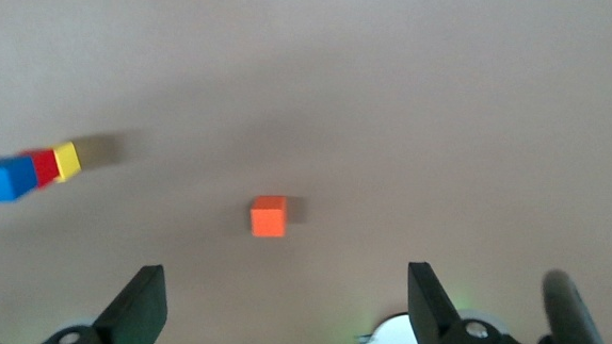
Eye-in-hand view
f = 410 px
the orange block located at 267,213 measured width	58 mm
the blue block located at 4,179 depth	557 mm
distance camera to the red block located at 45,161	632 mm
